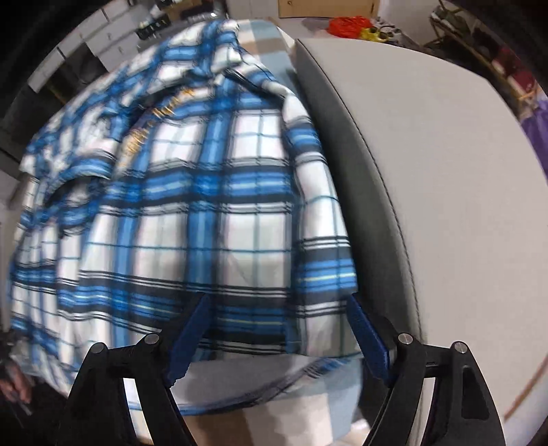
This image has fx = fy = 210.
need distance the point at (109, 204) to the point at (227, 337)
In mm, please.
166 mm

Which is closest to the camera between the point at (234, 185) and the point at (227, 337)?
the point at (227, 337)

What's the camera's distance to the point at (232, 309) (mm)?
138 mm

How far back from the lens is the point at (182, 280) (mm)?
140 mm

